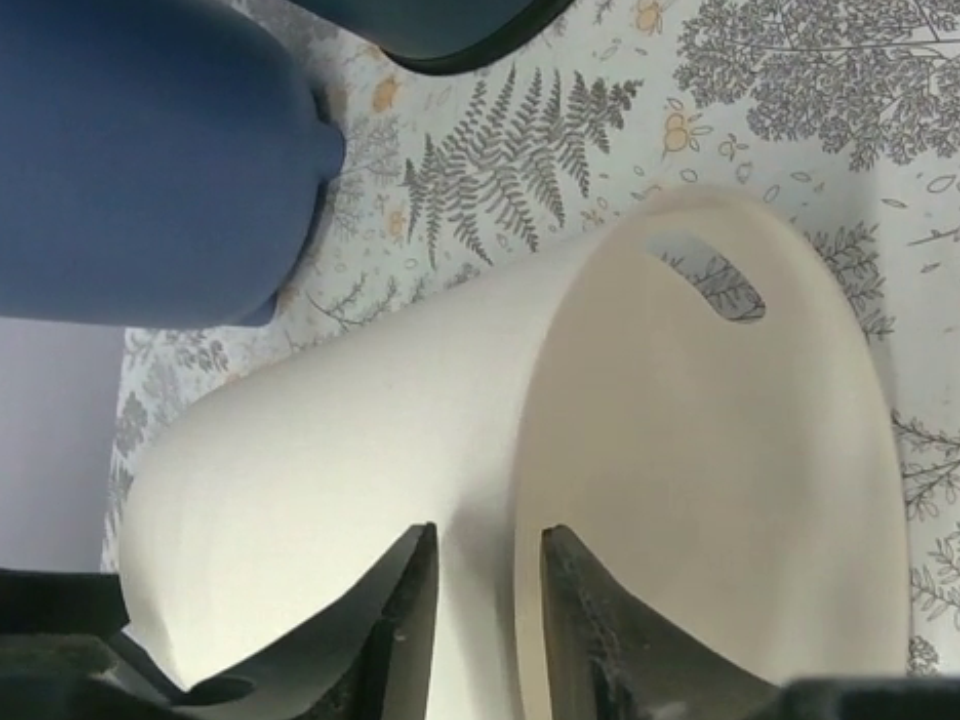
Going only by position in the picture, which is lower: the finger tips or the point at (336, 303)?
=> The finger tips.
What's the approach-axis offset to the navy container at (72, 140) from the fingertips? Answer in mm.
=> 260 mm.
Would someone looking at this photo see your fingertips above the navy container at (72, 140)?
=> No.
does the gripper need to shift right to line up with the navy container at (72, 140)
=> No.
